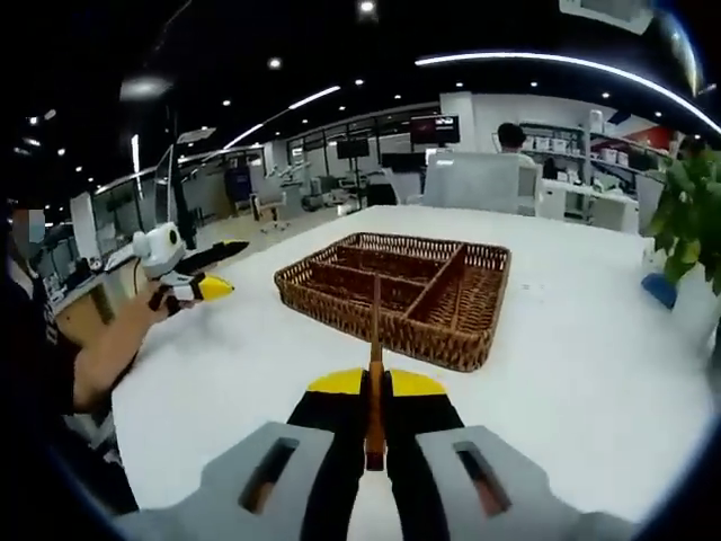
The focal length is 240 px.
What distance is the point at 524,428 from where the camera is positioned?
9.7cm

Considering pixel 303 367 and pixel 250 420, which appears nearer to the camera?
pixel 250 420

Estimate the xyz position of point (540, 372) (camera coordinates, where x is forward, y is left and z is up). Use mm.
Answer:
(135, -129, -85)

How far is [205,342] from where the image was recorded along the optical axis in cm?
17.4

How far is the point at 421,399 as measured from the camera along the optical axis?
0.08m

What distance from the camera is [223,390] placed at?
13.1cm

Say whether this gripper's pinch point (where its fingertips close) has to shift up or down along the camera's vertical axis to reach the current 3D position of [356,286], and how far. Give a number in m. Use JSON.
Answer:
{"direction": "up", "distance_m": 0.027}

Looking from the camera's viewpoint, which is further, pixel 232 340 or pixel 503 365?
pixel 232 340

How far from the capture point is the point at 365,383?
3.86 inches

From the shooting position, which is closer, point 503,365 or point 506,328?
point 503,365

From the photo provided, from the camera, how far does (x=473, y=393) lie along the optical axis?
132mm

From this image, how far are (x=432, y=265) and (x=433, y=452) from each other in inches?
9.76

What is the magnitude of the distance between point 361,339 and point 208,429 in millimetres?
143

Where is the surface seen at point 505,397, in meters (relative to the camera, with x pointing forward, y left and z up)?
(0.124, -0.089, -0.092)

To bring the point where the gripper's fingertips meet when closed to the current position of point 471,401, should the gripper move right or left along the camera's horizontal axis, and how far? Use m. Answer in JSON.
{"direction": "right", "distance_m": 0.053}

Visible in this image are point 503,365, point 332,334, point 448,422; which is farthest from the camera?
point 332,334

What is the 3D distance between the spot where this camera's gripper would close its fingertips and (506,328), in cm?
12.8

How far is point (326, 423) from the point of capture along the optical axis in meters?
0.07

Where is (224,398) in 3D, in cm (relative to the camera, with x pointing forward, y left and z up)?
(12.4, 10.6, -9.8)

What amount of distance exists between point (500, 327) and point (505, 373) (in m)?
0.06

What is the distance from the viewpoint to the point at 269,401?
0.424 ft

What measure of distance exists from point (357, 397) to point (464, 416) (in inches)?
3.27

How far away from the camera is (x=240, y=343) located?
179 millimetres

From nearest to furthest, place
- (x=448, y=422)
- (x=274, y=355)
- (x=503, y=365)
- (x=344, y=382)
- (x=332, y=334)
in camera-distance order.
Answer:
1. (x=448, y=422)
2. (x=344, y=382)
3. (x=503, y=365)
4. (x=274, y=355)
5. (x=332, y=334)

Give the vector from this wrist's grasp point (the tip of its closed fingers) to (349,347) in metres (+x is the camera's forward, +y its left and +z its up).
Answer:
(0.055, 0.030, -0.014)

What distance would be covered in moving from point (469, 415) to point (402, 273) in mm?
211

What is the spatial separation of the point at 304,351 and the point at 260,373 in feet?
0.14
